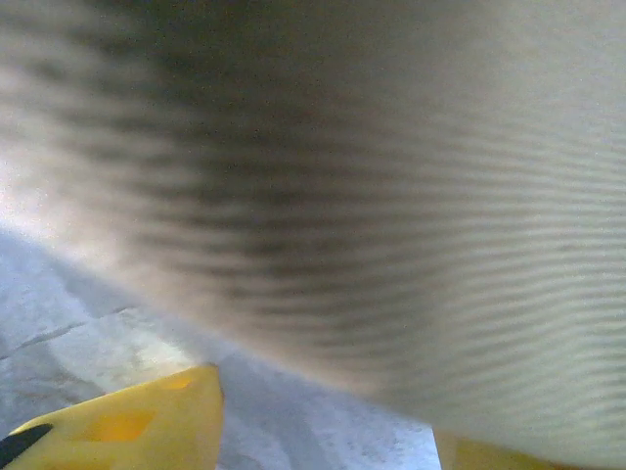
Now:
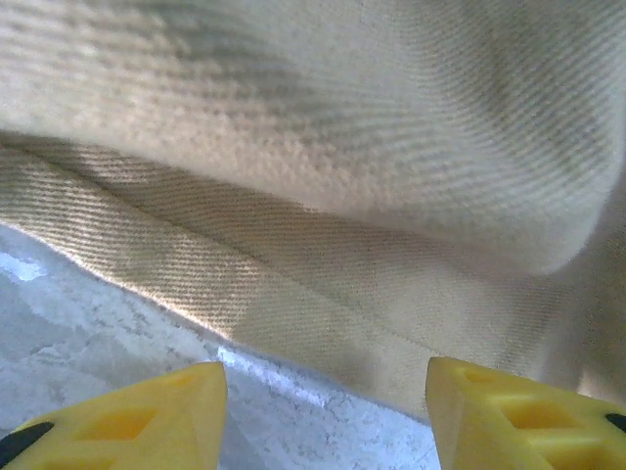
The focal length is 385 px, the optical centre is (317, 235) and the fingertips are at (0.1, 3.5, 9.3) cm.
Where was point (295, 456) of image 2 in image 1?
[357, 455]
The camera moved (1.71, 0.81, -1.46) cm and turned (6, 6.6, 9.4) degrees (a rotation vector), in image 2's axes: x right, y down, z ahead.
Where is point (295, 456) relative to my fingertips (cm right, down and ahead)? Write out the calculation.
In image 1: (357, 455)
Lens distortion: small
Corrected for the turn = (357, 455) rotated by (-6, -6.6, -9.4) degrees = (355, 502)
Disparity in x = 355 - 295 = 60 px
Pixels from centre = 355 - 317 = 38 px
Depth = (focal length · move right - pixels from centre · move ahead) / disparity = (385 · 1.71 - 38 · (-1.46)) / 60 = (658.35 - (-55.48)) / 60 = 713.83 / 60 = 11.9 cm
Right of the camera = (x - centre x) · depth / focal length = (295 - 317) · 11.9 / 385 = -0.7 cm
Down from the camera = (y - centre y) · depth / focal length = (456 - 235) · 11.9 / 385 = 6.8 cm
Offset = (right, down, depth) - fingertips = (-0.7, 6.8, 11.9) - (0.1, 3.5, 9.3) = (-0.8, 3.3, 2.6) cm
If I closed now, would that point be between the fingertips? no
